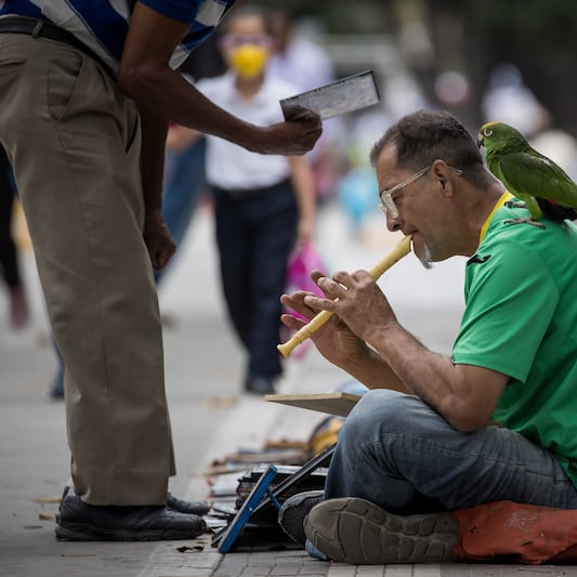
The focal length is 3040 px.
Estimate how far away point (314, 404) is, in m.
9.340
